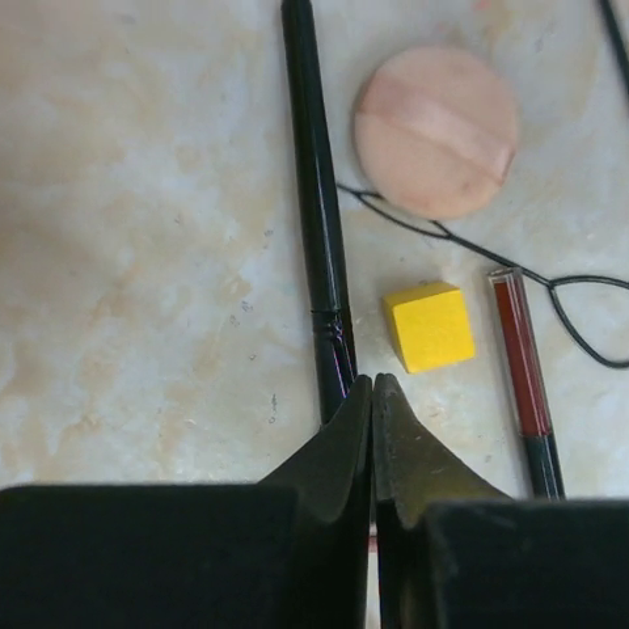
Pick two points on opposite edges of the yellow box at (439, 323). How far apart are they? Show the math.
Real size ≈ 2.7 cm
Edges: (393, 336), (467, 316)
Size in pixels = √((467 - 393)² + (336 - 316)²) = 77 px
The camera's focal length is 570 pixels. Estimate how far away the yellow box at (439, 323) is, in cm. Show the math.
Distance from the camera = focal length × real size / size in pixels = 570 × 2.7 / 77 = 20.0 cm
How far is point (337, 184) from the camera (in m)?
0.206
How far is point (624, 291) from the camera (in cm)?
22.7
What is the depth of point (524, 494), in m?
0.237
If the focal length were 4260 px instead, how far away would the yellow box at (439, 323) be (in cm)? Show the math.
Distance from the camera = focal length × real size / size in pixels = 4260 × 2.7 / 77 = 149.4 cm
